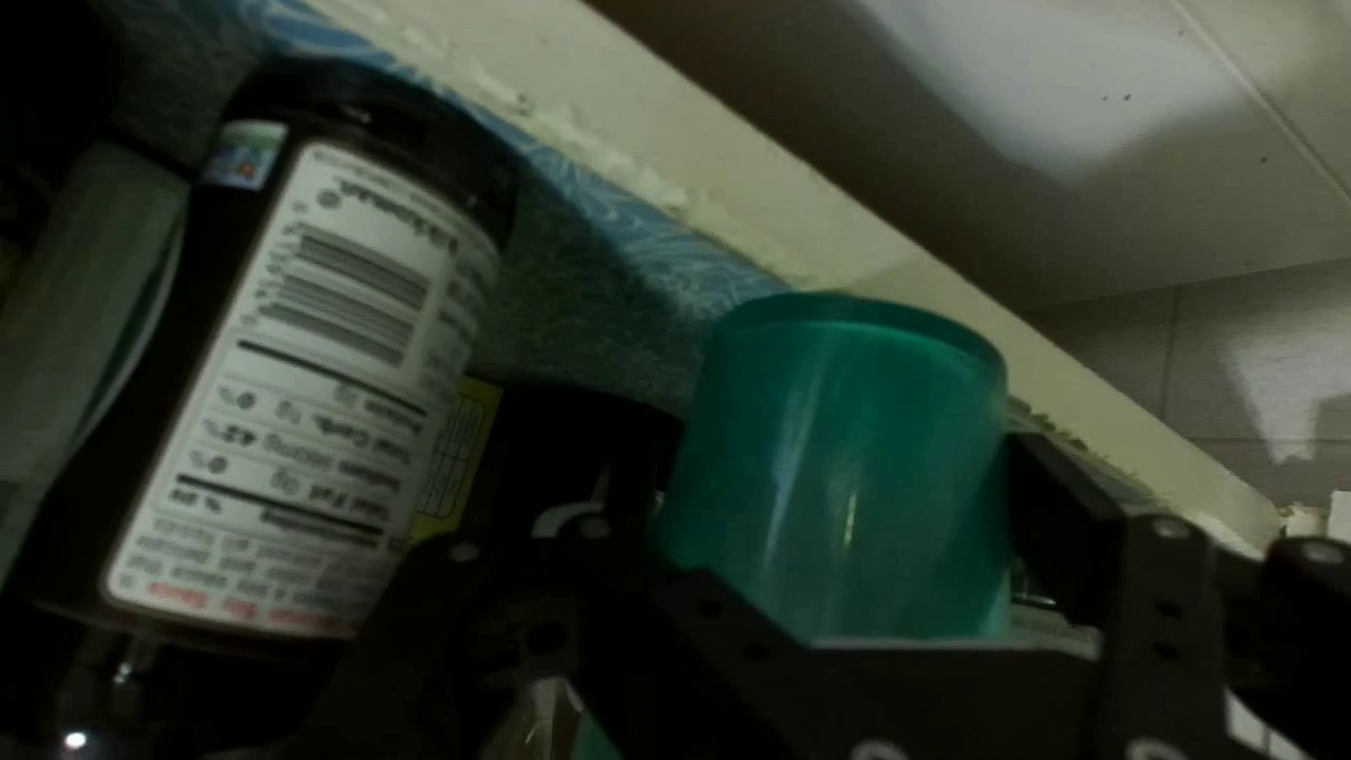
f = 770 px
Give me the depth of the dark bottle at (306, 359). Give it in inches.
3.8 in
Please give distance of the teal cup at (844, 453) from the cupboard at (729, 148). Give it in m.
0.057 m
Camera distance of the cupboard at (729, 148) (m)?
0.133 m
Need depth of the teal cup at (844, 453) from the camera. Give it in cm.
13.9 cm
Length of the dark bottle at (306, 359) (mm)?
77 mm
